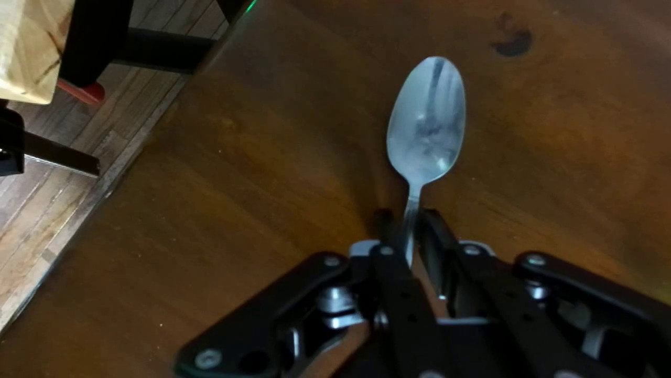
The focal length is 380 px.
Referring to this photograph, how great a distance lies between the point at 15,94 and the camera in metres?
0.183

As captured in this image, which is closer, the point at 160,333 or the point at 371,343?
the point at 371,343

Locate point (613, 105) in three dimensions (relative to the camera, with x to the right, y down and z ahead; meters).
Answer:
(0.130, -0.040, 0.182)

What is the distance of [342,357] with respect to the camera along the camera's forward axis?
6.78 inches

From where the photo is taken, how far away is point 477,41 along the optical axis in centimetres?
18.6

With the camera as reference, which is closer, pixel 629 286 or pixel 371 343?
pixel 371 343

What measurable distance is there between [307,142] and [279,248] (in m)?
0.051

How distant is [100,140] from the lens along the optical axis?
0.978 m

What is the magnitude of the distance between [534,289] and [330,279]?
61mm

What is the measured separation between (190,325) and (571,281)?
0.499ft

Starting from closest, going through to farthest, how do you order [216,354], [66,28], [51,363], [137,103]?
1. [216,354]
2. [51,363]
3. [66,28]
4. [137,103]

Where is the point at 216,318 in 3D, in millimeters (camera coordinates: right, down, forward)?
(-55, 58, 175)

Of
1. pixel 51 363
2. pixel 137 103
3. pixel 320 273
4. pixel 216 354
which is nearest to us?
pixel 216 354

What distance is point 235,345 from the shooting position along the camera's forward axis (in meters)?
0.086

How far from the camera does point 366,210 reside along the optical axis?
0.178 m

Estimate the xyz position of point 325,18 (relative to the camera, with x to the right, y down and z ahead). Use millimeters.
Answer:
(-6, -84, 187)

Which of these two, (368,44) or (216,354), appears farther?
(368,44)

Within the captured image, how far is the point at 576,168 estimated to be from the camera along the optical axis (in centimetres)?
17.9

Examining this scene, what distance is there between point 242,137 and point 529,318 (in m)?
0.141

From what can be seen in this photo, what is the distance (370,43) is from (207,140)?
0.091m

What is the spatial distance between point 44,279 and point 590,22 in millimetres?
285

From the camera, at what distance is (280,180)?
0.591ft

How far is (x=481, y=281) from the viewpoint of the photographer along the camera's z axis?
0.342 ft
